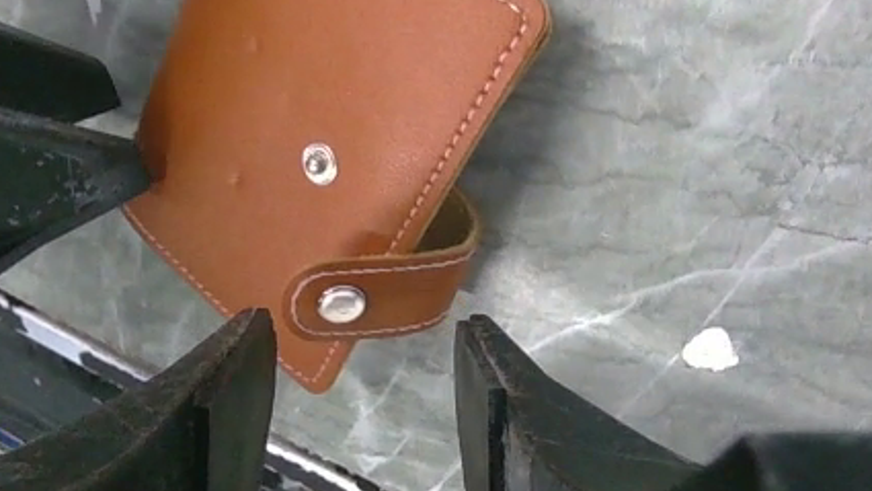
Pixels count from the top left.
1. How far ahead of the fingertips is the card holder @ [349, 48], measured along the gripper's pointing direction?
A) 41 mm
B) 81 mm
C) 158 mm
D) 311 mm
A) 41 mm
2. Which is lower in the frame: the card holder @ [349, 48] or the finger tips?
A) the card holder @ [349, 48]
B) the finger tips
B) the finger tips
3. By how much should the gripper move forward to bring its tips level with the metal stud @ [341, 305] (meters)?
0.006 m
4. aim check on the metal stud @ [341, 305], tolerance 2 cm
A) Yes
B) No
A) Yes
